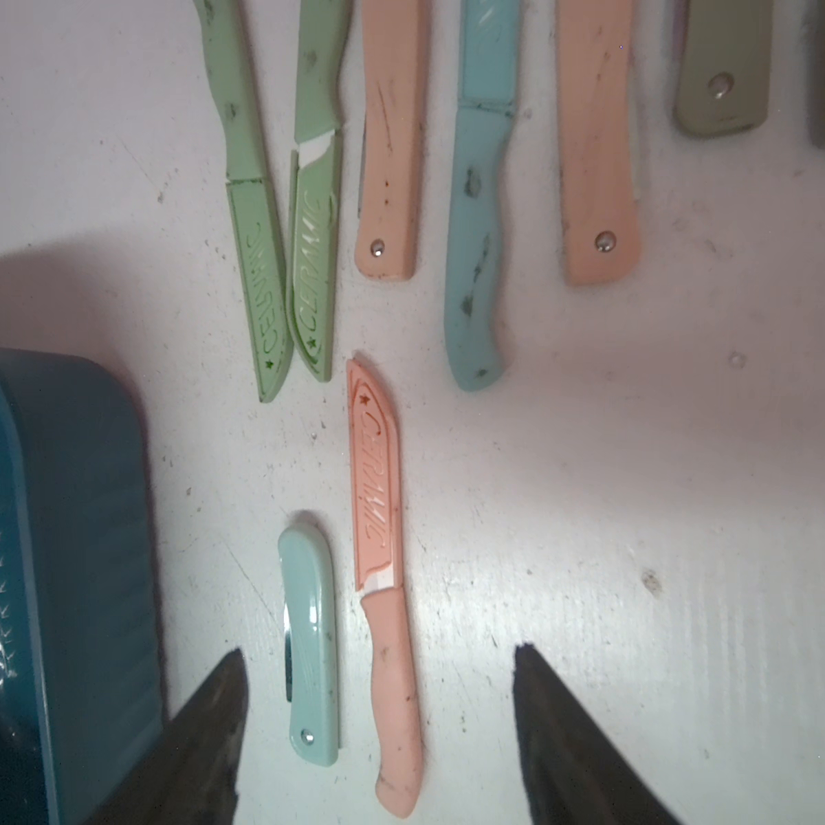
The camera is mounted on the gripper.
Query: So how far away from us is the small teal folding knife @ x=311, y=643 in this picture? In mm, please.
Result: 198 mm
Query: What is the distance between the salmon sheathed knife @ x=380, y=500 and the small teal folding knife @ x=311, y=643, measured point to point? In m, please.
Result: 0.068 m
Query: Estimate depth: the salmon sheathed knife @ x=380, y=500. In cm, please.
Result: 18.5 cm
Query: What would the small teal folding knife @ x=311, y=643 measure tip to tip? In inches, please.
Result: 4.1 in
